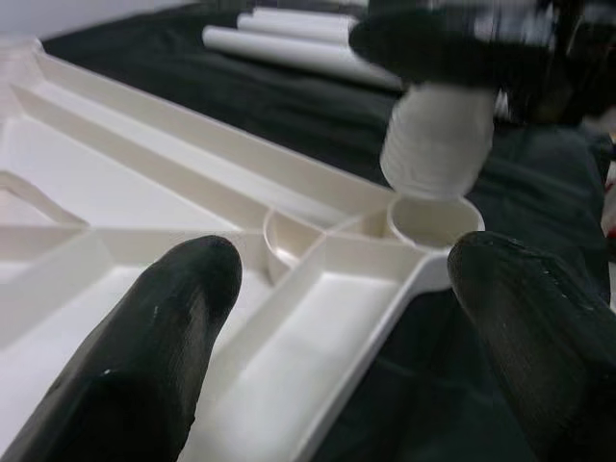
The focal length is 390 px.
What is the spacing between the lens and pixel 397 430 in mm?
161

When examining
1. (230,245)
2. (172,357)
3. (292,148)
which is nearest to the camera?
(172,357)

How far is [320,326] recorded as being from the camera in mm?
193

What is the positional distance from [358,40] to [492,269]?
10.7 centimetres

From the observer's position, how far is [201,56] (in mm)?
436

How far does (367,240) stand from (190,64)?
32.8cm

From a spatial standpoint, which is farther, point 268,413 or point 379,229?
point 379,229

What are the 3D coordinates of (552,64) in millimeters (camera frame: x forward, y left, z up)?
(130, -80, 55)

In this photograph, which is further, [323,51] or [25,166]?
[323,51]

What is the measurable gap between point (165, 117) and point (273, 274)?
17.9cm

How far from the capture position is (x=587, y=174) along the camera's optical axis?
288 mm

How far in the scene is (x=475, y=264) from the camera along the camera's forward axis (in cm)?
8.9

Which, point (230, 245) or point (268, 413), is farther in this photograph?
point (268, 413)

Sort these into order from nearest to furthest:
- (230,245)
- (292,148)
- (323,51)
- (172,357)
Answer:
(172,357) → (230,245) → (292,148) → (323,51)

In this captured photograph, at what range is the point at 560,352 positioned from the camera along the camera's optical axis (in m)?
0.062

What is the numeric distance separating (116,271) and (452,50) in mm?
195

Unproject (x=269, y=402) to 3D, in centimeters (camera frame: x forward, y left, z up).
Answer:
(16.5, 1.9, -7.5)

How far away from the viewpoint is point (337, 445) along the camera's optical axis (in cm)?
15.7

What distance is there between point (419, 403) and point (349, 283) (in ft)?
0.225

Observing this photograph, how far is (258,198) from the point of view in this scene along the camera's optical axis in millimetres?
259

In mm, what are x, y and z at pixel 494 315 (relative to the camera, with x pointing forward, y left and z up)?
(81, -38, -18)

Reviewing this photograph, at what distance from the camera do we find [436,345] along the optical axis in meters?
0.187

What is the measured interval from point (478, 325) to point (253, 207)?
0.171 meters
